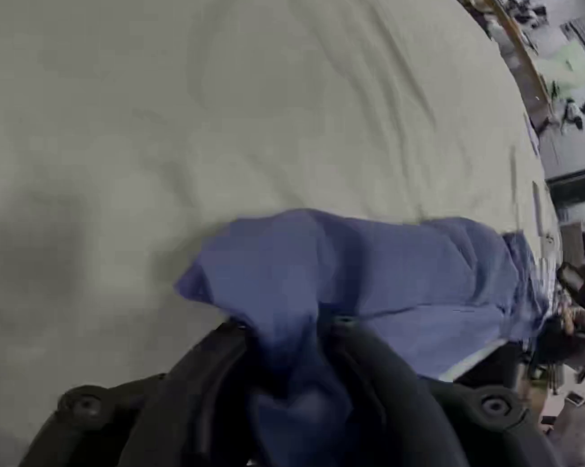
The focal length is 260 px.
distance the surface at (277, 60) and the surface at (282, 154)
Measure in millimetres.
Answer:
~71 mm
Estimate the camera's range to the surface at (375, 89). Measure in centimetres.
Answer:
~19.6 cm
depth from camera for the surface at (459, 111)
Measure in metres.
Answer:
~0.300 m
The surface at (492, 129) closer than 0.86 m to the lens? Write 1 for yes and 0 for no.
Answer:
1
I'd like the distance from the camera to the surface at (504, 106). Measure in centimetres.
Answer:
~49.8 cm
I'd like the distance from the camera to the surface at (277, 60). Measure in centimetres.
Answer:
~14.8 cm
